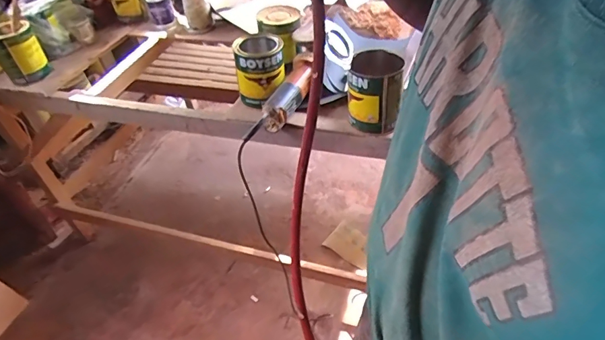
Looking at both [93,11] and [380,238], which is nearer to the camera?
[380,238]

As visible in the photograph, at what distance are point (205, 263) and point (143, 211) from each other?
1.316 feet

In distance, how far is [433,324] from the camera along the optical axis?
11.94 inches

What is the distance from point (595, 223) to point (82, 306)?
5.519 feet

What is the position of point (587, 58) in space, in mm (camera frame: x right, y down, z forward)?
(107, -42, 158)

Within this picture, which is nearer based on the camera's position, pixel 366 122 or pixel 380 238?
pixel 380 238

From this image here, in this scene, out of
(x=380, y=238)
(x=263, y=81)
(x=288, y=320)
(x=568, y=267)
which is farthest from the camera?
(x=288, y=320)

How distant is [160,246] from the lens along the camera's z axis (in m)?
1.569

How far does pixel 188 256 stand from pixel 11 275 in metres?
0.673

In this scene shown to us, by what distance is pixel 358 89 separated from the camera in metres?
0.775

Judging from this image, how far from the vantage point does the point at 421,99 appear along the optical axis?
0.997ft

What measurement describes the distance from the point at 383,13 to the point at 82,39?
6.121 ft

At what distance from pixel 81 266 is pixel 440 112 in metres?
1.658

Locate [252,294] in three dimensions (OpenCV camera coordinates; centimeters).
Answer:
(-17.7, 44.0, 147.5)

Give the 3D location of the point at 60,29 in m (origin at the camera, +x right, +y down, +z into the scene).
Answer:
(-0.682, -0.397, 1.171)

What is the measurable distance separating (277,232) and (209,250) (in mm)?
273

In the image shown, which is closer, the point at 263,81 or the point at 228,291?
the point at 263,81

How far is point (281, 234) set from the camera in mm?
1651

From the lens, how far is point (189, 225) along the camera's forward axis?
167.8 cm

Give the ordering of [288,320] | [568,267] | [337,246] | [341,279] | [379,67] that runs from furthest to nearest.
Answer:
[337,246] > [288,320] > [341,279] > [379,67] > [568,267]

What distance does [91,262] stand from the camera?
1593mm

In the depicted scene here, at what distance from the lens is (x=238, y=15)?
135.9 centimetres

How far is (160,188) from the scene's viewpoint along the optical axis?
189.6cm
